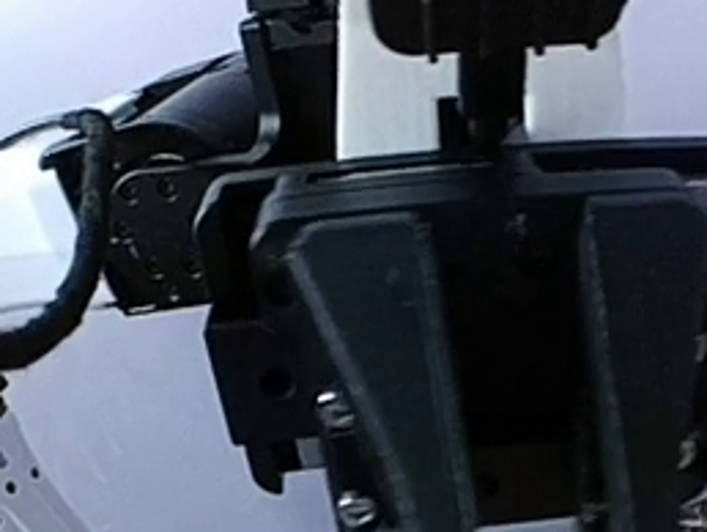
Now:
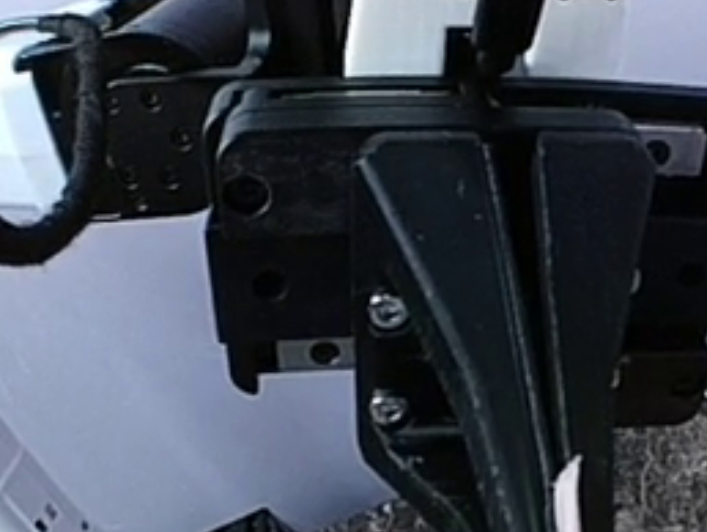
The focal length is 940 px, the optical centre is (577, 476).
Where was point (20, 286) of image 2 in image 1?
[110, 373]
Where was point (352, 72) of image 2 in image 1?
moved
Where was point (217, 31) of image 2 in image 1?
moved
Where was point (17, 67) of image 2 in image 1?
moved
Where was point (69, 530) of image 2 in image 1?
out of view
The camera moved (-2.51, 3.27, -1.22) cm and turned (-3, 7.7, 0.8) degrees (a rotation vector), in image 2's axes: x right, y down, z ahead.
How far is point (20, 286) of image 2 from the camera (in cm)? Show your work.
In image 1: (110, 373)
Lens distortion: too large to triangulate
Depth ~ 58.2 cm
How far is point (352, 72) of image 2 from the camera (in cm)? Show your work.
In image 1: it moved, so can't triangulate
Depth ~ 15.6 cm
